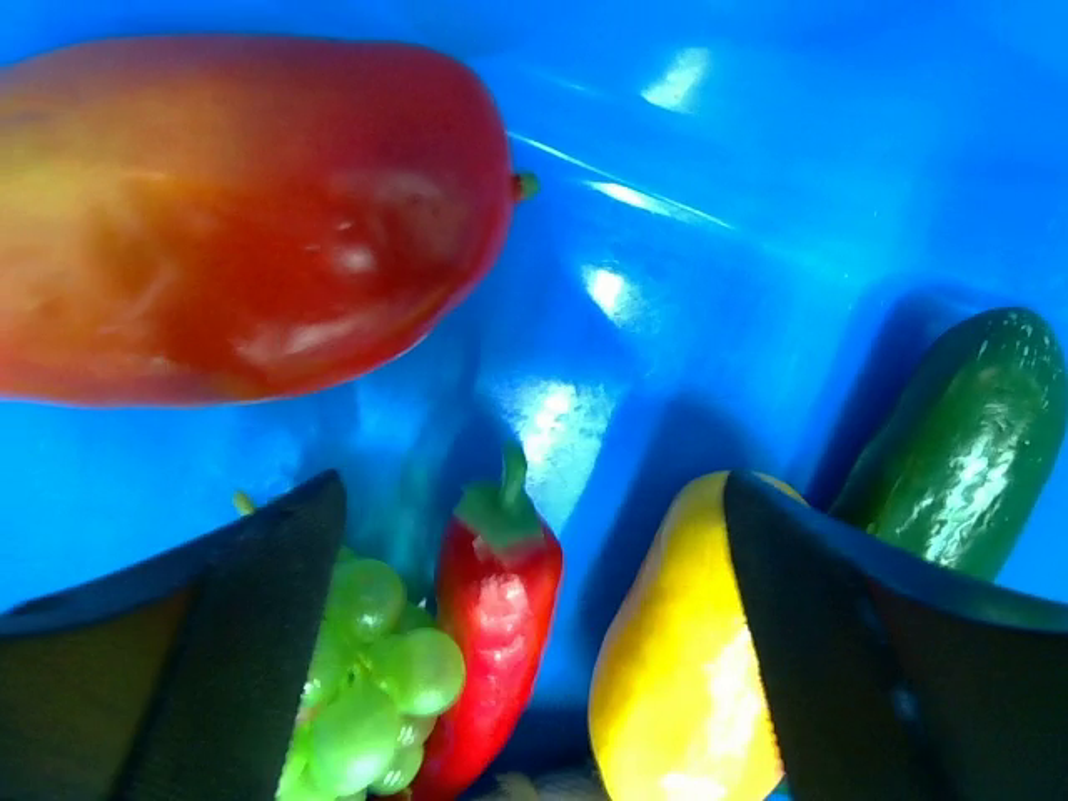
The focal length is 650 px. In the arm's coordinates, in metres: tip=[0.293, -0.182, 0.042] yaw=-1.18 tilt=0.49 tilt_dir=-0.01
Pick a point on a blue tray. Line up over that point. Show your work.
Blue tray: pixel (718, 201)
Where the gripper would land: (506, 427)
Gap right in the image ≈ 0.053 m
Gap up in the image ≈ 0.056 m
Image right, in the arm's axes = (cos(yaw), sin(yaw)) = (cos(-1.18), sin(-1.18)) = (0.381, -0.925)
Image up, in the arm's axes = (-sin(yaw), cos(yaw)) = (0.925, 0.381)
Move = gap right * image right + gap up * image up = 0.053 * (0.381, -0.925) + 0.056 * (0.925, 0.381) = (0.072, -0.028) m
Goal = tip + move = (0.293, -0.182) + (0.072, -0.028) = (0.365, -0.210) m
Length of the move = sqrt(0.072^2 + (-0.028)^2) = 0.077 m
Lined up before the move (within 0.02 m)? 0.077 >= 0.02, so no
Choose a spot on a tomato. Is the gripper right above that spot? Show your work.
Tomato: pixel (236, 219)
Where the gripper would land: (506, 427)
Gap right in the image ≈ -0.047 m
Gap up in the image ≈ 0.063 m
Image right, in the arm's axes = (cos(yaw), sin(yaw)) = (cos(-1.18), sin(-1.18)) = (0.381, -0.925)
Image up, in the arm's axes = (-sin(yaw), cos(yaw)) = (0.925, 0.381)
Move = gap right * image right + gap up * image up = -0.047 * (0.381, -0.925) + 0.063 * (0.925, 0.381) = (0.040, 0.067) m
Goal = tip + move = (0.293, -0.182) + (0.040, 0.067) = (0.333, -0.115) m
Length of the move = sqrt(0.040^2 + 0.067^2) = 0.078 m
Lined up (within 0.02 m)? 0.078 >= 0.02, so no
